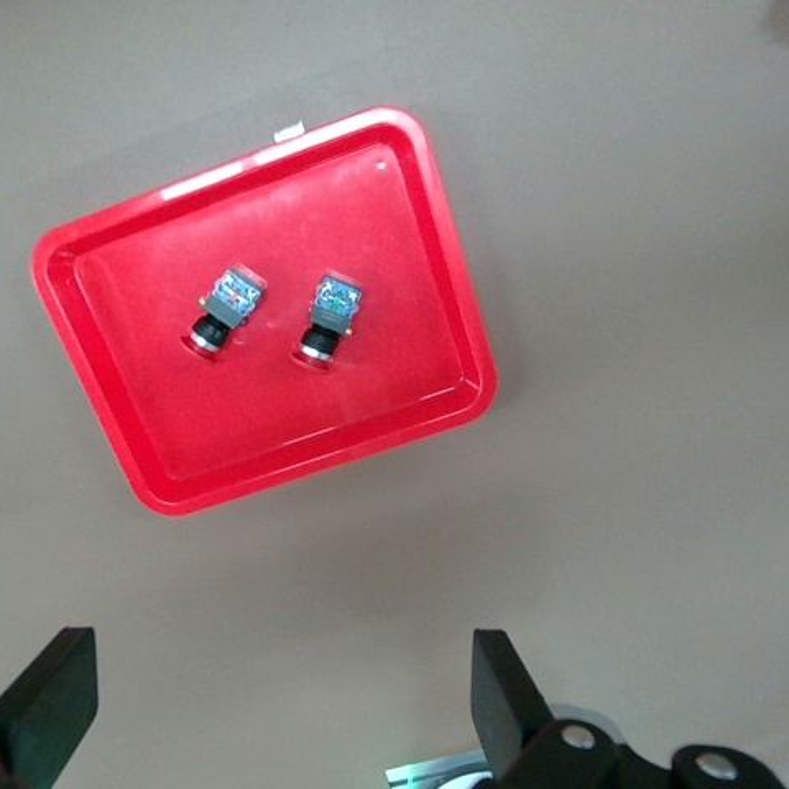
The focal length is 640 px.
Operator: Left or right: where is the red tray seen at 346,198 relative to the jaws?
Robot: The red tray seen at 346,198? right.
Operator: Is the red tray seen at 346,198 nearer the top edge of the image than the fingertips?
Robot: Yes.
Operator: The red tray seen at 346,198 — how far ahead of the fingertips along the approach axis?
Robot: Something like 0.374 metres.
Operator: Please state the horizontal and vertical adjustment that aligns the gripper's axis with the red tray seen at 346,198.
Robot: Go 0.025 metres to the right and 0.196 metres up.
